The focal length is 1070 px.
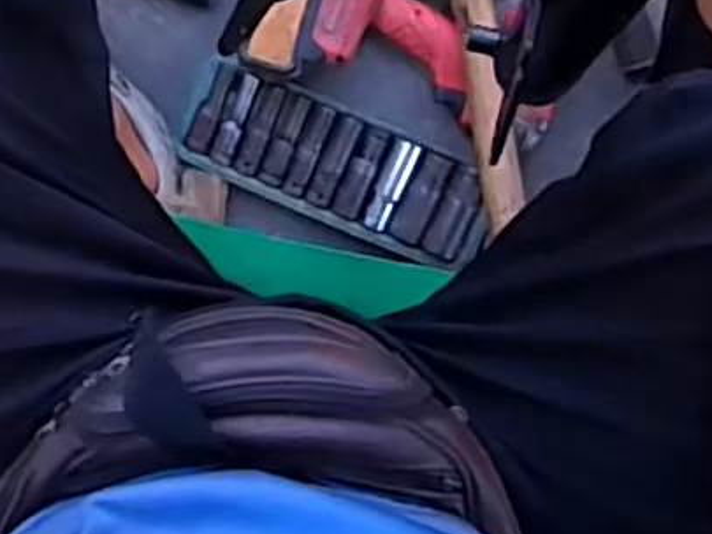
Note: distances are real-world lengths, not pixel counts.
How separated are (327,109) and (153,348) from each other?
1.576ft

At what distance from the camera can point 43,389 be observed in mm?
515

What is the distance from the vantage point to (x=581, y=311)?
47.3cm

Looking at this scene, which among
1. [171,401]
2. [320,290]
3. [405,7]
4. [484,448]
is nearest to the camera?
[171,401]

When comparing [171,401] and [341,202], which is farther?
[341,202]

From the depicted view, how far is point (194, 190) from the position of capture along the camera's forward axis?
0.897 metres

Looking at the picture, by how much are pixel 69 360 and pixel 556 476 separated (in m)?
0.237

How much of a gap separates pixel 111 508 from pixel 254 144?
505 mm

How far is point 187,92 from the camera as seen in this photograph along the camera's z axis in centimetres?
89.3

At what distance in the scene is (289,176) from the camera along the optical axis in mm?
904

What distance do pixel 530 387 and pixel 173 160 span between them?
48.1cm

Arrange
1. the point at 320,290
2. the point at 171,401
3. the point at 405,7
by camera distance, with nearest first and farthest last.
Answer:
the point at 171,401, the point at 320,290, the point at 405,7

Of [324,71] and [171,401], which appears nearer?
[171,401]

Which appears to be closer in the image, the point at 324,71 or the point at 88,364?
the point at 88,364

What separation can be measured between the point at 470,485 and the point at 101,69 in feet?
1.411

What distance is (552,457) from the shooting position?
1.628 ft

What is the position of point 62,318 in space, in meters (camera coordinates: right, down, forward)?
(-0.140, 0.025, 0.505)

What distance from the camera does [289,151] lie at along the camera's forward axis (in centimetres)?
89.9

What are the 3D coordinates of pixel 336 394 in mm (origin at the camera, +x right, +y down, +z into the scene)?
(-9, 56, 470)

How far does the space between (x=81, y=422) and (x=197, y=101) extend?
478mm

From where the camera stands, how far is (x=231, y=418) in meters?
0.455

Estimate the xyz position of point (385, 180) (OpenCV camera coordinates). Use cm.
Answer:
(2.5, -7.3, 89.9)

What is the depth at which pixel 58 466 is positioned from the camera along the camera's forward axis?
18.87 inches
